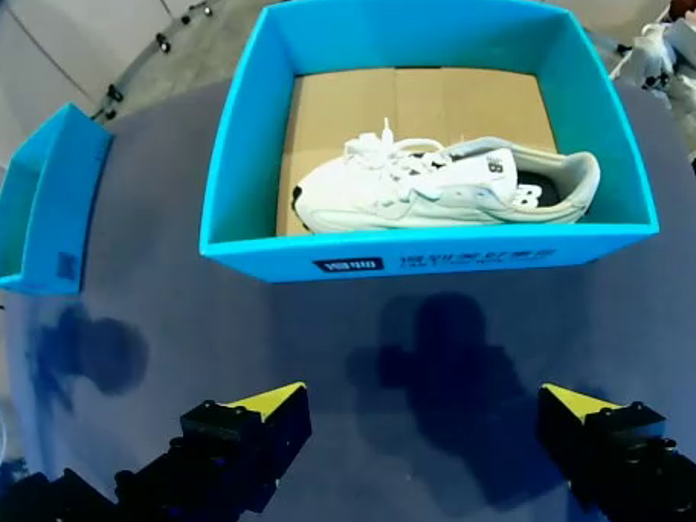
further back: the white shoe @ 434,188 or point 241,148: point 241,148
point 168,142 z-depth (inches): 17.4
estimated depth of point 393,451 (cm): 30.2
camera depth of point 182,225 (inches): 15.8
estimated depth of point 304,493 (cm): 30.6
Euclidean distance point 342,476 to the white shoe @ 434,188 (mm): 315
